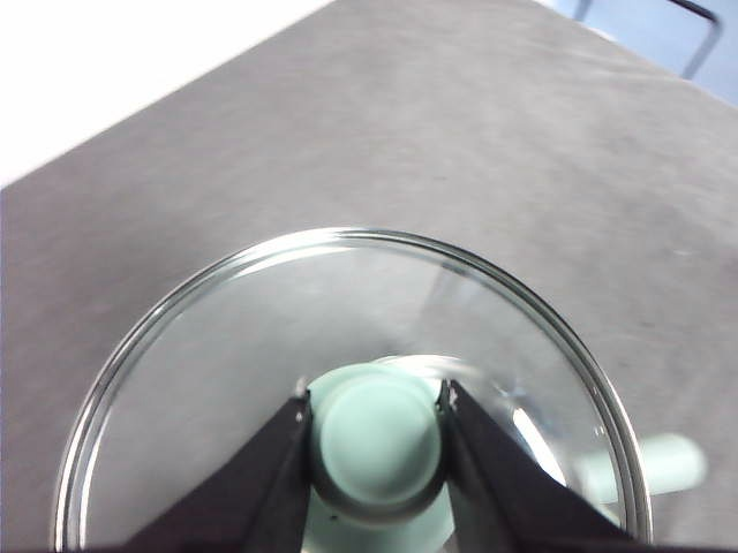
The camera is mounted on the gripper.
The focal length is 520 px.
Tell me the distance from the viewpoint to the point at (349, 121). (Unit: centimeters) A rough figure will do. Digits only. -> 58
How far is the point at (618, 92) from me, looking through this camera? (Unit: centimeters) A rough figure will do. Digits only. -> 66
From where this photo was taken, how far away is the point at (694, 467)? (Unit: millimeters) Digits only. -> 301
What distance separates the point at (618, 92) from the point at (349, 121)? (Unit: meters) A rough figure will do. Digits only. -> 0.35
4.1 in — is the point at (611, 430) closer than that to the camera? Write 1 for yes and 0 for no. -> 0
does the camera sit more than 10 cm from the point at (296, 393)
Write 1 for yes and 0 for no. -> 1
